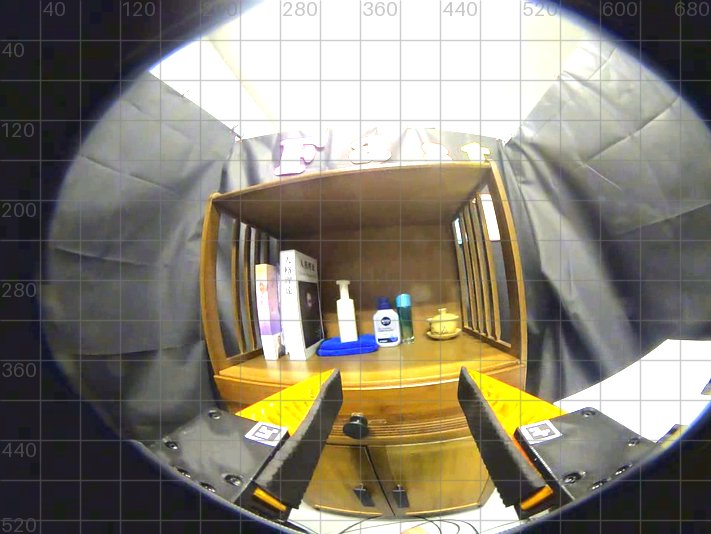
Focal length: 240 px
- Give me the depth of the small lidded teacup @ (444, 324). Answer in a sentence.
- The camera sees the small lidded teacup @ (444, 324) at a depth of 21.1 inches.
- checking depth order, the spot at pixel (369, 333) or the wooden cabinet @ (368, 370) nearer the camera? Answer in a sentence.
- Looking at the spot at pixel (369, 333) and the wooden cabinet @ (368, 370), the camera sits closer to the wooden cabinet @ (368, 370).
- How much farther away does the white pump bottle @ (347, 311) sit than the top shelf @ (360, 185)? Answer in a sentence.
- The depth gap between the top shelf @ (360, 185) and the farther white pump bottle @ (347, 311) is 5.6 inches.
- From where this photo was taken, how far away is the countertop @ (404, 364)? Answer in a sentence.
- The countertop @ (404, 364) sits 15.5 inches from the camera.
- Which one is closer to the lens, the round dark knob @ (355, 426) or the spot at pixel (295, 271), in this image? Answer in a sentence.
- Looking at the round dark knob @ (355, 426) and the spot at pixel (295, 271), what sits nearer the lens is the round dark knob @ (355, 426).
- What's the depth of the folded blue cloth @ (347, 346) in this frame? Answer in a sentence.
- The depth of the folded blue cloth @ (347, 346) is 20.3 inches.
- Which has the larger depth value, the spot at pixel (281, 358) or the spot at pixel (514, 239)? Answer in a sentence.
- Measured from the camera, the farther of the spot at pixel (281, 358) and the spot at pixel (514, 239) is the spot at pixel (281, 358).
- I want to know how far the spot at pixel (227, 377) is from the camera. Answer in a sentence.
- In this image, the depth of the spot at pixel (227, 377) is roughly 14.1 inches.
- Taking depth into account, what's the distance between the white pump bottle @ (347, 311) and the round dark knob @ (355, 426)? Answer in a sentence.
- In the real scene, the white pump bottle @ (347, 311) and the round dark knob @ (355, 426) are separated by 13.6 inches, point to point.
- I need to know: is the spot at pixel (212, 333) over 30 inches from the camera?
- No
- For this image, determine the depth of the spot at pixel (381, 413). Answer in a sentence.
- Relative to the camera, the spot at pixel (381, 413) sits at a depth of 11.7 inches.
